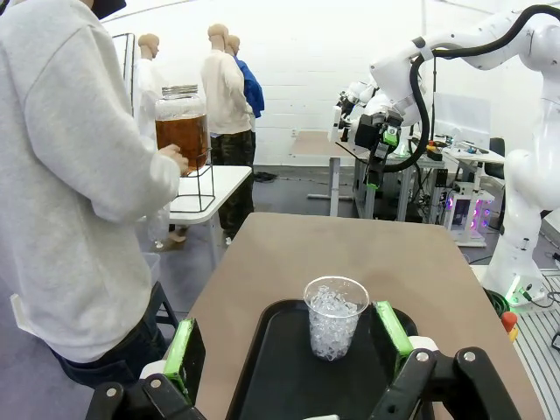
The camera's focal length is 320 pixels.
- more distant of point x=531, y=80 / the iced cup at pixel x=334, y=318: Point x=531, y=80
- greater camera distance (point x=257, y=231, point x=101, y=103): Point x=257, y=231
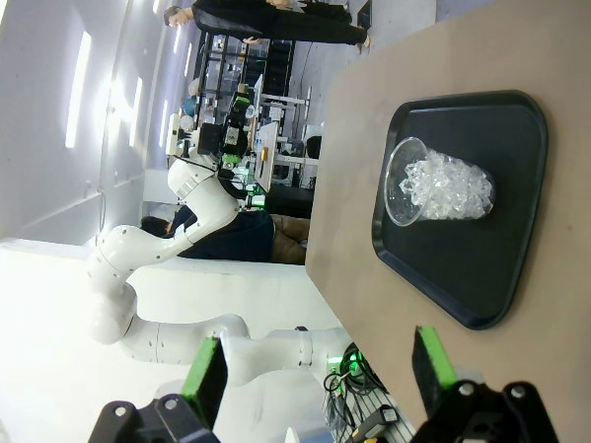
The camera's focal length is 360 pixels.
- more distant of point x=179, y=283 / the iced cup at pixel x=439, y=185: Point x=179, y=283
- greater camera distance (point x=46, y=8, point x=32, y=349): Point x=46, y=8
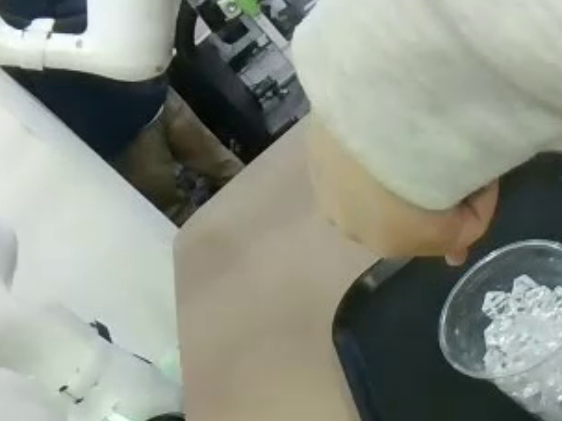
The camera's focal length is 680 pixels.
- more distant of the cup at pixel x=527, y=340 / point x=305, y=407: Point x=305, y=407
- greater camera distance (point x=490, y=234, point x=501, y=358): Point x=490, y=234
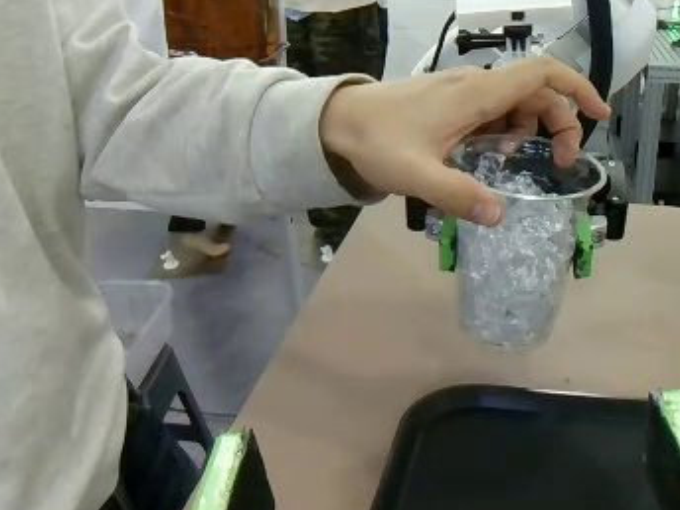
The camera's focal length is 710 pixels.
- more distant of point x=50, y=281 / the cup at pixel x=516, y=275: Point x=50, y=281
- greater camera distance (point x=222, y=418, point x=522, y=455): Point x=222, y=418
